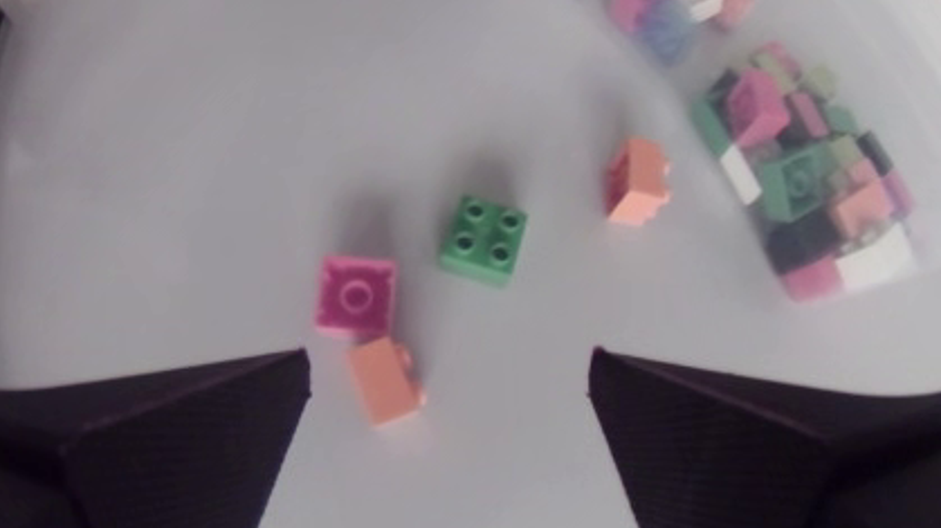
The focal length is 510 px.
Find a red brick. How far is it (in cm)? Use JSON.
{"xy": [360, 295], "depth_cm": 21.3}
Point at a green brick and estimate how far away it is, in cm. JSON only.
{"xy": [483, 239], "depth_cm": 22.5}
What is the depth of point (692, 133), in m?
0.281
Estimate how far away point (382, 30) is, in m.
0.296
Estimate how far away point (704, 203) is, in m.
0.263
